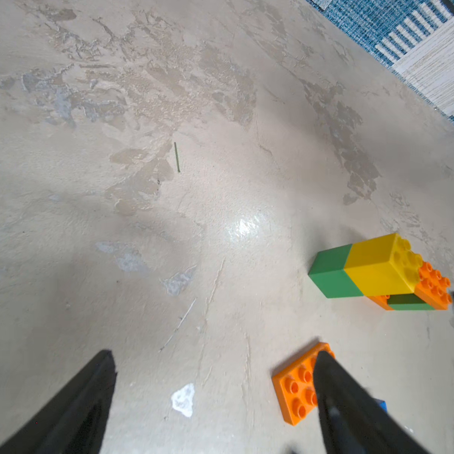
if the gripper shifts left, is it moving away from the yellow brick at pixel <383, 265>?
yes
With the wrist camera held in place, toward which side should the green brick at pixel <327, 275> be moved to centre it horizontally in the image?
left
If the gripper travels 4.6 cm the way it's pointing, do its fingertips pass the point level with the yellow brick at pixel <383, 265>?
no
